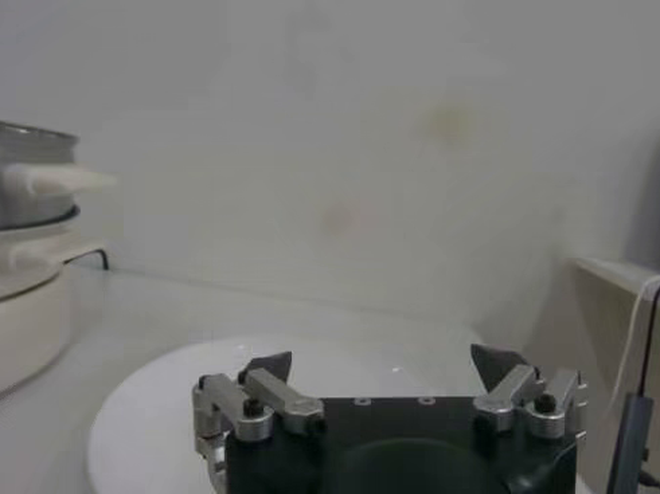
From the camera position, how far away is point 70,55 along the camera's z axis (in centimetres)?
72.1

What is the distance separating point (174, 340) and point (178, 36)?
0.466 meters

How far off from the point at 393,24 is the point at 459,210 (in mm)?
304

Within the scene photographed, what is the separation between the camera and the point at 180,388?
422 millimetres

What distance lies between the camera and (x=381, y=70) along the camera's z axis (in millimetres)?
684

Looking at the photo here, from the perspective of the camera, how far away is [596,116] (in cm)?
68.4

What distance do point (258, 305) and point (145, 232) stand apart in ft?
0.742

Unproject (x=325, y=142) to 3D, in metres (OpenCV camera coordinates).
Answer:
(-0.005, -0.164, 0.706)

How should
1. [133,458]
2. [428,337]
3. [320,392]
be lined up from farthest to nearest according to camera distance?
[428,337] > [320,392] > [133,458]

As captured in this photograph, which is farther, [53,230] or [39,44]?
[39,44]

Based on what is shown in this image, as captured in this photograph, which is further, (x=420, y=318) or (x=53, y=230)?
(x=420, y=318)

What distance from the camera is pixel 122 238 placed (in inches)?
29.38

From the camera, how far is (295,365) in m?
0.495

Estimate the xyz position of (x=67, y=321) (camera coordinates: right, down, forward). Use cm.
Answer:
(-26.6, 7.6, 46.9)

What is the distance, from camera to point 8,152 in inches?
13.96

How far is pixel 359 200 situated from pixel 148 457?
0.486 m

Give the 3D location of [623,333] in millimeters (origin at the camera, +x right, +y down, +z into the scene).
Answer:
(519, 153, 739)

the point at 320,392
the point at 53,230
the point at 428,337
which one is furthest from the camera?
the point at 428,337

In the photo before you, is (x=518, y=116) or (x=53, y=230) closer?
(x=53, y=230)

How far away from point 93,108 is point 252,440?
28.96 inches

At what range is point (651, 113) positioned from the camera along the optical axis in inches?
26.82

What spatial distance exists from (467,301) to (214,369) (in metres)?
0.451

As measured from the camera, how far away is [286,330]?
61.4 centimetres
